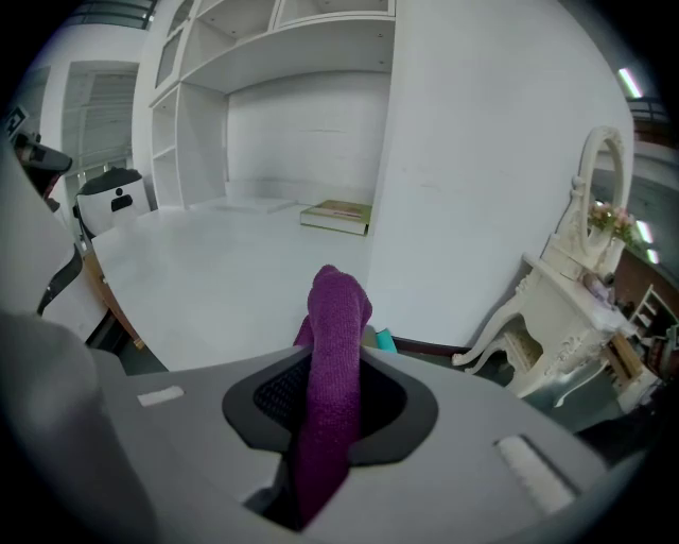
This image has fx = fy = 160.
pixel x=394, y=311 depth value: 79.1 cm
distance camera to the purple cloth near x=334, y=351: 7.4 cm
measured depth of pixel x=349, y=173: 52.0 cm
